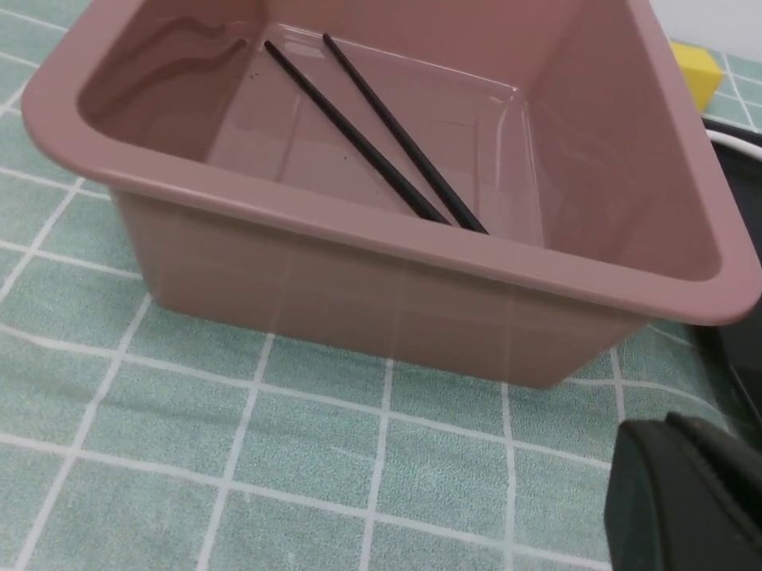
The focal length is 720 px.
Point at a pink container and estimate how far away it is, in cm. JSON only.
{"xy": [532, 88], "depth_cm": 44.8}
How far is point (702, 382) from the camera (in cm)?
31.5
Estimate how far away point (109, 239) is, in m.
0.286
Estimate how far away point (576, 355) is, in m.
0.245
